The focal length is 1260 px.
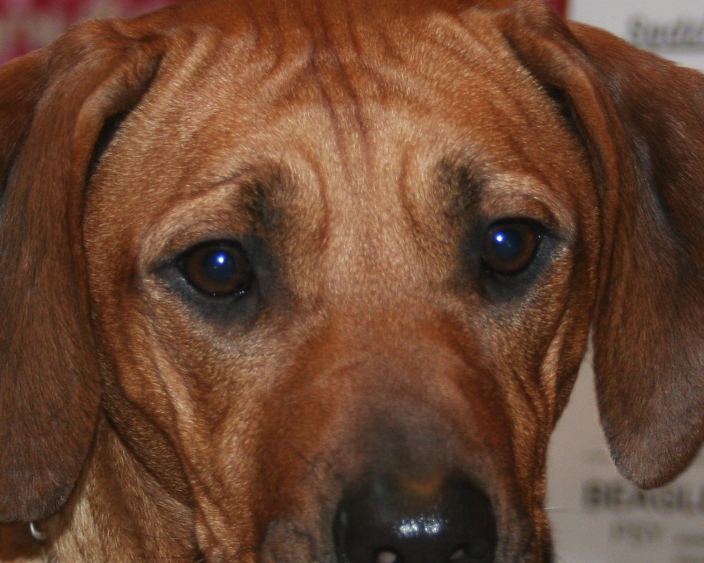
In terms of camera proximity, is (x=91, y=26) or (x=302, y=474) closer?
(x=302, y=474)

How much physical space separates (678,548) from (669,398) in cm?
167

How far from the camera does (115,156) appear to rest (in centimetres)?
220

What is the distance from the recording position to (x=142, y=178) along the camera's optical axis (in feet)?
6.97

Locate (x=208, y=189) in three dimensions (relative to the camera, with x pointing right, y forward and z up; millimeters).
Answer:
(-227, 1994, 144)

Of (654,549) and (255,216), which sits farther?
(654,549)

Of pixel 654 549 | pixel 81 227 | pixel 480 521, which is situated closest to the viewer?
pixel 480 521

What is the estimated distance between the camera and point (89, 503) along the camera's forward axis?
222cm

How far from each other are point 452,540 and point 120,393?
0.70 m

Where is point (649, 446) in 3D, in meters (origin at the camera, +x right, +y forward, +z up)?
(0.53, 2.28, -0.30)

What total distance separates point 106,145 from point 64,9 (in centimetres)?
322

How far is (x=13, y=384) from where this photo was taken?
207 cm

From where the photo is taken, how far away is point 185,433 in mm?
2049

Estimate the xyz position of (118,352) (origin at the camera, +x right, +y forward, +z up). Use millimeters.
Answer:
(-393, 2109, -119)

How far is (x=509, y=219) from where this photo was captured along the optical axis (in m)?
2.07

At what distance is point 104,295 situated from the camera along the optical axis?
2.11 m

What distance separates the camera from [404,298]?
6.49ft

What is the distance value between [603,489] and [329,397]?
2155 millimetres

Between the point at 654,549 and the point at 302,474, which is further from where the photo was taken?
the point at 654,549

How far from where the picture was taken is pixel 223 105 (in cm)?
210

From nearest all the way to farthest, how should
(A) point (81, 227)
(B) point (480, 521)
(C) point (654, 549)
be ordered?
(B) point (480, 521)
(A) point (81, 227)
(C) point (654, 549)

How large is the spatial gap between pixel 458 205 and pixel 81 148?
2.03 feet

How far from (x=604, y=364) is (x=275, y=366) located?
66 centimetres
